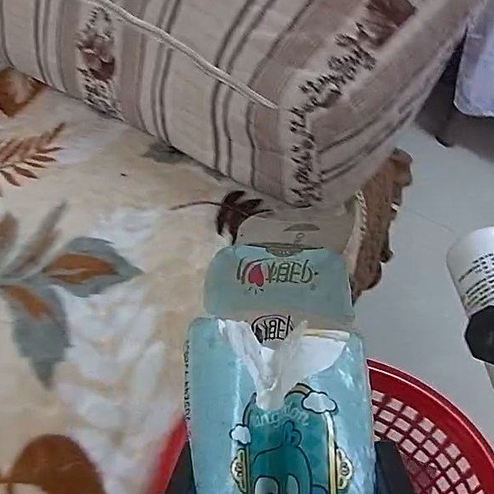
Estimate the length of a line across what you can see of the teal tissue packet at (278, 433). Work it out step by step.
Actual size ≈ 3.9 cm
Edges: (187, 442), (371, 425)
Size in pixels = sqrt((371 - 187)^2 + (442 - 425)^2) = 185 px
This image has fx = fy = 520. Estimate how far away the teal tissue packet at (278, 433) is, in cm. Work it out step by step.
Depth = focal length * actual size / size in pixels = 520 * 3.9 / 185 = 11.0 cm
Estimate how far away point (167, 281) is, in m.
0.352
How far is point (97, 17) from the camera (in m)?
0.398
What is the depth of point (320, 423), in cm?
10.5
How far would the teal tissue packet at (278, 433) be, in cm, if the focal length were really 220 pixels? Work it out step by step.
Depth = focal length * actual size / size in pixels = 220 * 3.9 / 185 = 4.6 cm
